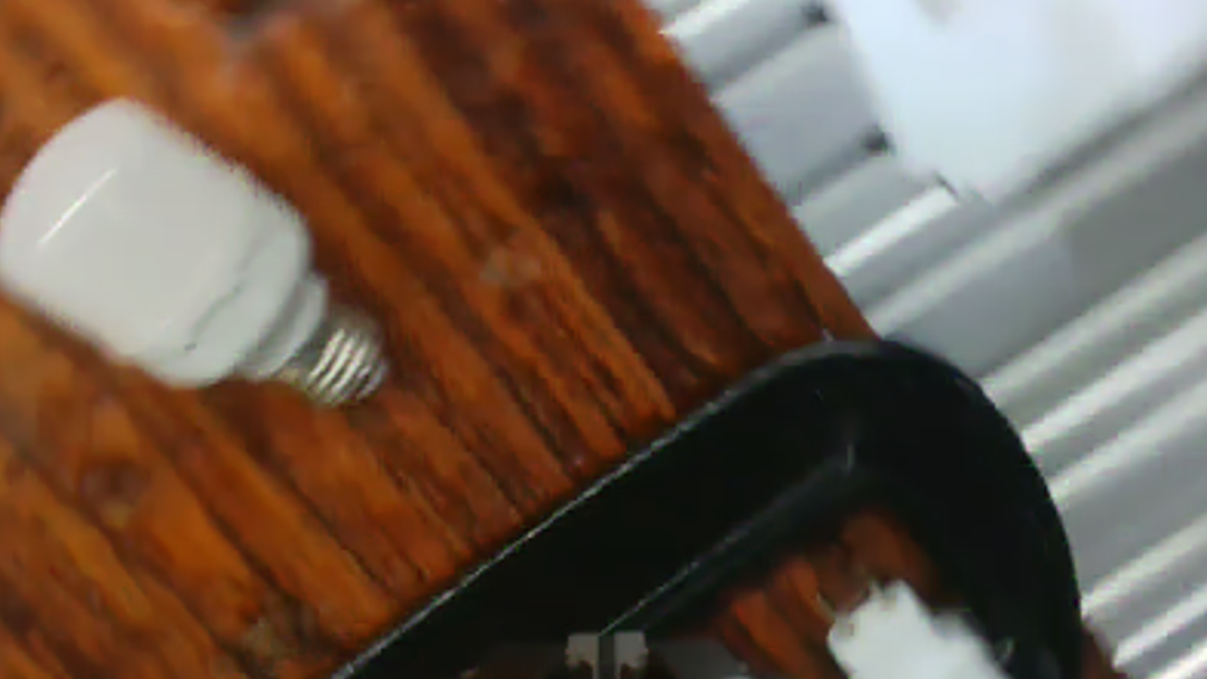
Prompt: Estimate the frosted white light bulb's real width, not how big it looks in the image.
Response: 1.9 in.

Prompt: The frosted white light bulb length?
Response: 3.9 in.

Prompt: How much distance separates the camera from the frosted white light bulb?
Response: 11.9 in.

